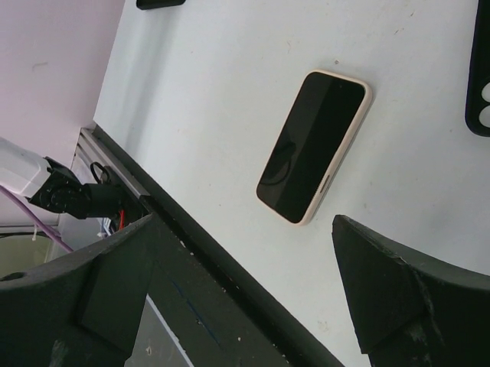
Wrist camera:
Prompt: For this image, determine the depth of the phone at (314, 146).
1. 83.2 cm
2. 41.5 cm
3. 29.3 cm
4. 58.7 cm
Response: 3.

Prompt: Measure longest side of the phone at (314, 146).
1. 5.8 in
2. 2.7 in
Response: 1.

